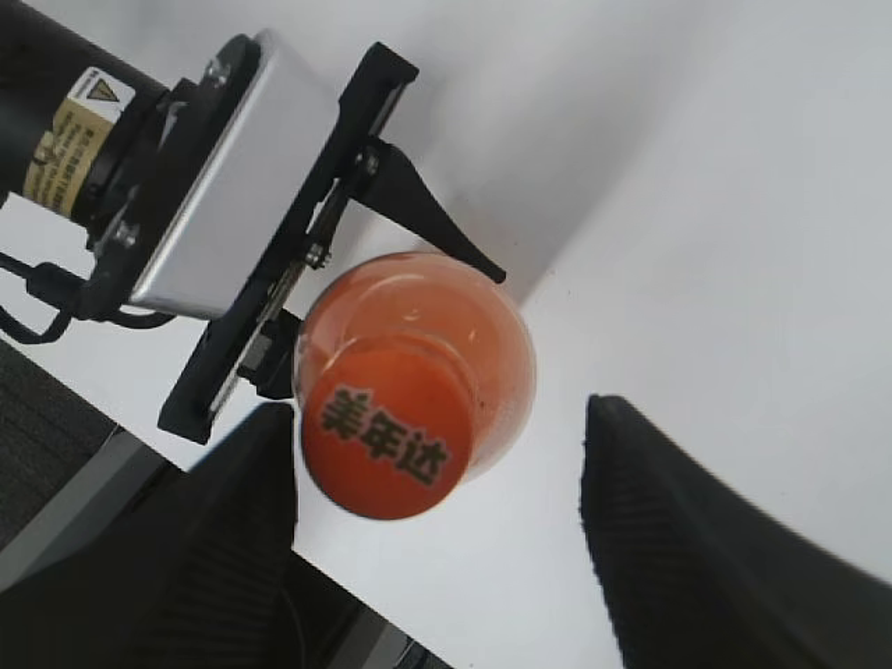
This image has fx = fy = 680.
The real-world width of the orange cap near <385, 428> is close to 2.7 centimetres.
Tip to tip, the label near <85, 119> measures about 4.6 centimetres.
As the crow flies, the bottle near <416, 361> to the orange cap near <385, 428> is 1.1 centimetres.
